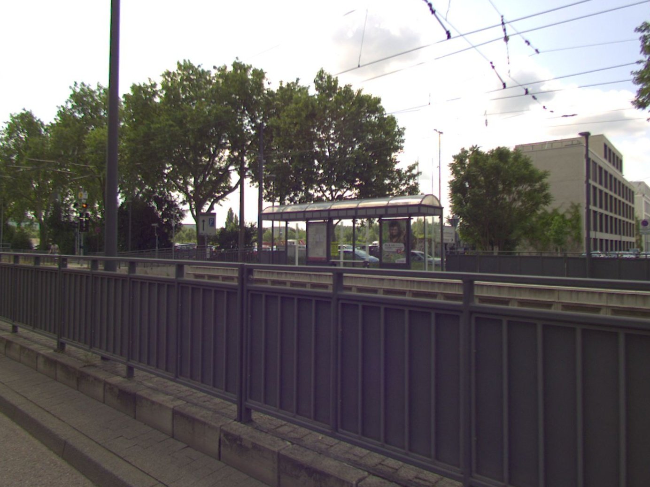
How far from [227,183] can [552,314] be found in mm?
39395

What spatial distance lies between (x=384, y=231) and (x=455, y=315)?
7.71 m

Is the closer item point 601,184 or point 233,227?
point 233,227

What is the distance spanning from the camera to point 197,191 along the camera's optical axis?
42.3 metres

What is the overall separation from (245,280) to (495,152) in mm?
25285

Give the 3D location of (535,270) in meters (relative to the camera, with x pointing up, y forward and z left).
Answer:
(-0.85, 16.09, -7.01)

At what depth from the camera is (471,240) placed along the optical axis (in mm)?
40359

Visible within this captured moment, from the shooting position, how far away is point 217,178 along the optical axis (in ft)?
140

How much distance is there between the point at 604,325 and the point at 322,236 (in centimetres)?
1322

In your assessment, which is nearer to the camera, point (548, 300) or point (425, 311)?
point (548, 300)

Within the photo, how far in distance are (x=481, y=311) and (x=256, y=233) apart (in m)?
29.3

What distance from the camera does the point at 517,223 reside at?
3726cm

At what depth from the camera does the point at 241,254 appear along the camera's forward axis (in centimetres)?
2522

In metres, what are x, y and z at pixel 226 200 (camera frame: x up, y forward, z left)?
(3.85, 42.60, 9.11)

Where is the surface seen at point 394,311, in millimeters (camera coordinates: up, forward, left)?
(-1837, 13232, -1914)

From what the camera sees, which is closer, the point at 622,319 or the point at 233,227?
the point at 622,319

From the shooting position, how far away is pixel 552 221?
203 feet

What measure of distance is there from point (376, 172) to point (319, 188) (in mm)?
4912

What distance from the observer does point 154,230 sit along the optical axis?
154 ft

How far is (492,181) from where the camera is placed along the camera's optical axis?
3615cm

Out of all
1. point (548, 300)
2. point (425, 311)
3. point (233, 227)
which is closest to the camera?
point (548, 300)

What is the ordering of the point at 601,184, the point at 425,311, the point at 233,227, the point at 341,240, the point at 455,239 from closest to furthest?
the point at 425,311 < the point at 341,240 < the point at 455,239 < the point at 233,227 < the point at 601,184

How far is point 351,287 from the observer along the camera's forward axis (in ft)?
50.9
